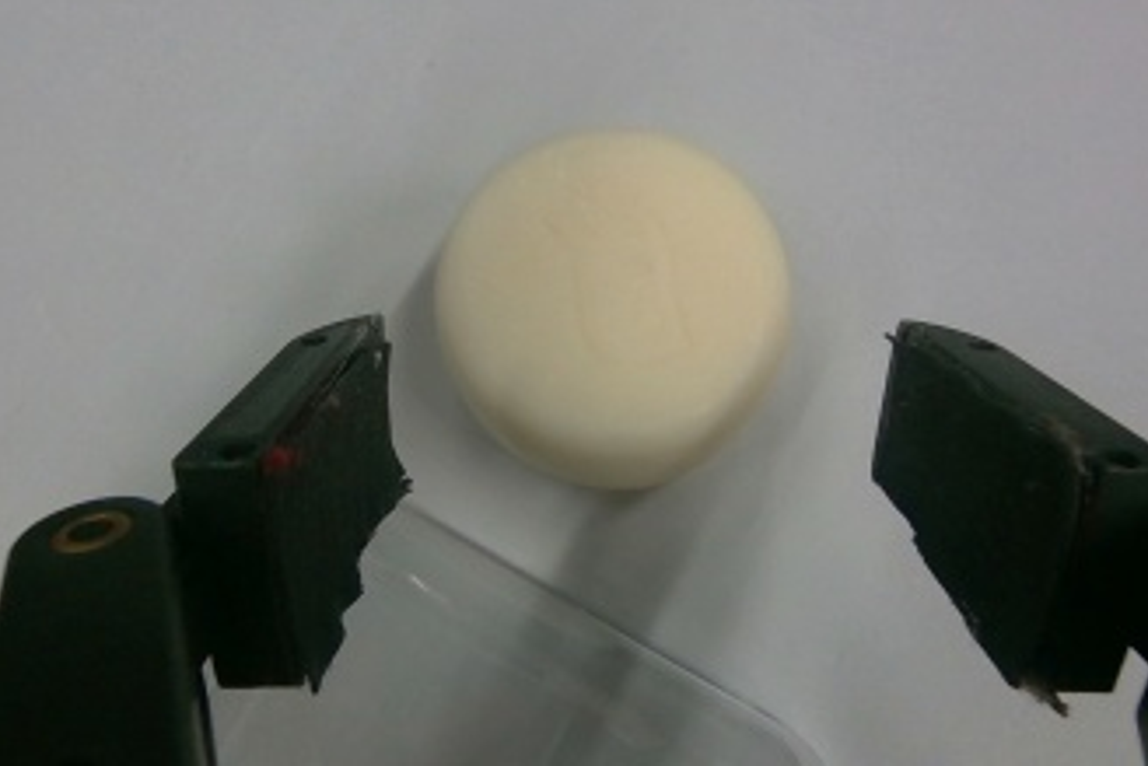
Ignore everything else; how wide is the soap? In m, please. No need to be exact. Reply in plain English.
Just about 0.06 m.
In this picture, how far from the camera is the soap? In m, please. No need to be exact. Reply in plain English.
Close to 0.13 m.
